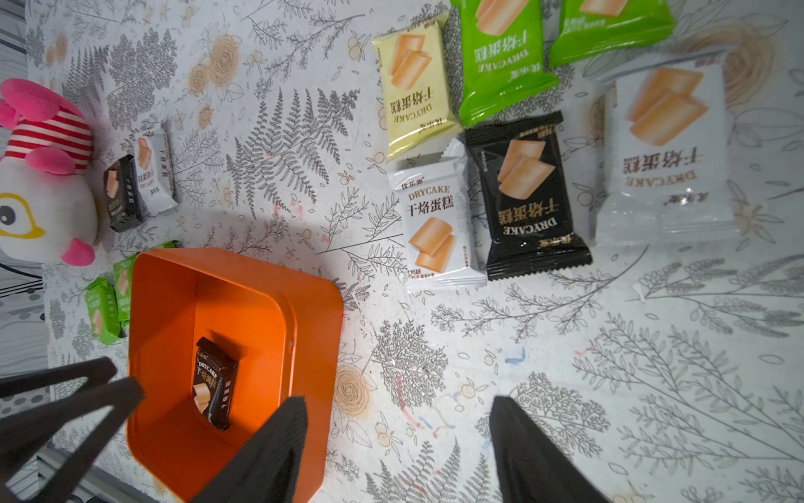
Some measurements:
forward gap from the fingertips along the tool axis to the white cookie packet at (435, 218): 109 millimeters
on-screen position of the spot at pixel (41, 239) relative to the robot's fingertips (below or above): Above
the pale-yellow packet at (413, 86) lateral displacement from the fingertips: Right: 9 millimeters
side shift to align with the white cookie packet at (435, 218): Right: 23 millimeters
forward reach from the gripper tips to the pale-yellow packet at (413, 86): 148 millimeters
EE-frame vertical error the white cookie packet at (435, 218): Up: 24 millimeters
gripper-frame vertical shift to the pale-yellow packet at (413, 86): Up: 95 millimeters
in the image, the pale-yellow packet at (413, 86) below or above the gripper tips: Above
